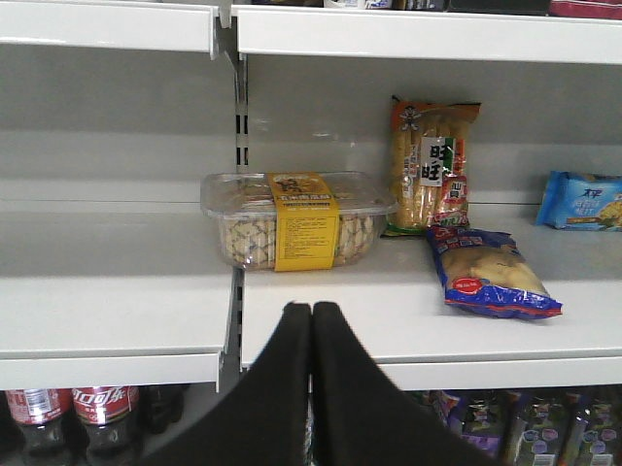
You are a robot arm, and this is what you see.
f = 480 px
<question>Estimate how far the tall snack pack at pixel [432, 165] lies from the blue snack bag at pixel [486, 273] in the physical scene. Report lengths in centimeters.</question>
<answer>around 20.6 cm</answer>
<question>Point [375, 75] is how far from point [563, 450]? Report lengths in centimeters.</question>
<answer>around 57.9 cm</answer>
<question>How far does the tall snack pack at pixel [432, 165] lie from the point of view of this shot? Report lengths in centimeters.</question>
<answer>around 68.5 cm</answer>
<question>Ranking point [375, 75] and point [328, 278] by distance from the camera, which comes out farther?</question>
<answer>point [375, 75]</answer>
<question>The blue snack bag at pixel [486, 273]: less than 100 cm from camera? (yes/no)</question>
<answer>yes</answer>
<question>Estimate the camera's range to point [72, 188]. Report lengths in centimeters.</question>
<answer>around 72.9 cm</answer>
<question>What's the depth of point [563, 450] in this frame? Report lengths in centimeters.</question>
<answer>around 65.1 cm</answer>
